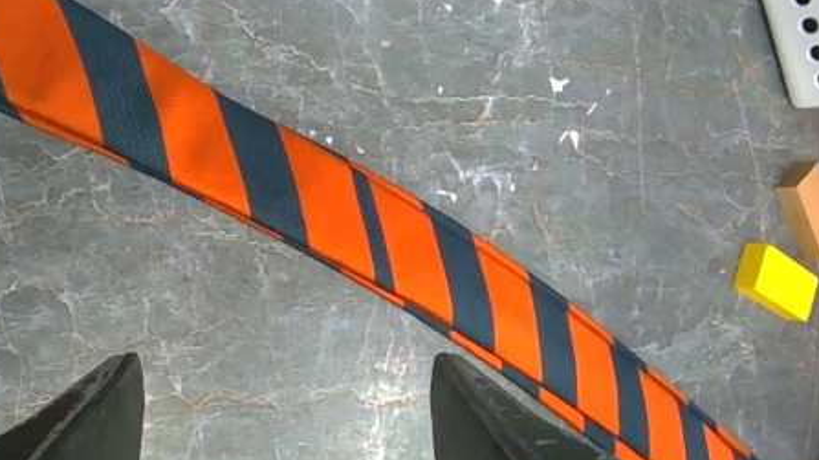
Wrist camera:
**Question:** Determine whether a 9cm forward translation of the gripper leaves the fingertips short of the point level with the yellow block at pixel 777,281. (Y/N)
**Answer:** Y

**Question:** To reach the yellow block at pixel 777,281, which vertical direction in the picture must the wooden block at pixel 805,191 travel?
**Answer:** down

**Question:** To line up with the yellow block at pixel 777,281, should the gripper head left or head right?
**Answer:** right

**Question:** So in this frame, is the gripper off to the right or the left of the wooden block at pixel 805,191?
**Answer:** left

